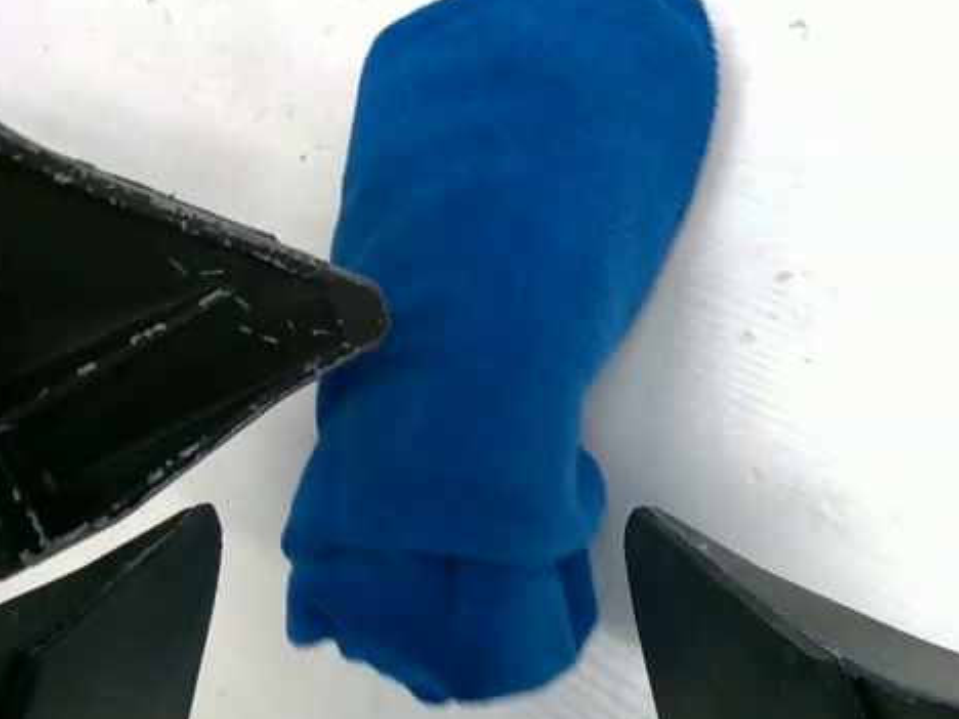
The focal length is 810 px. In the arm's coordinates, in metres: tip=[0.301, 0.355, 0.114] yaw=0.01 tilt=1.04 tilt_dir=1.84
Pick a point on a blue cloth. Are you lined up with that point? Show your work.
Blue cloth: pixel (531, 125)
Going straight down, the gripper lands at: (479, 526)
Offset right in the image ≈ 0.010 m
Offset up in the image ≈ 0.098 m
Image right, in the arm's axes = (cos(yaw), sin(yaw)) = (cos(0.01), sin(0.01)) = (1.000, 0.010)
Image up, in the arm's axes = (-sin(yaw), cos(yaw)) = (-0.010, 1.000)
Move = offset right × image right + offset up × image up = 0.010 × (1.000, 0.010) + 0.098 × (-0.010, 1.000) = (0.009, 0.098) m
Target = tip + move = (0.301, 0.355) + (0.009, 0.098) = (0.310, 0.453) m
Length of the move = √(0.009² + 0.098²) = 0.098 m
Lined up (within 0.02 m)? 0.098 ≥ 0.02, so no
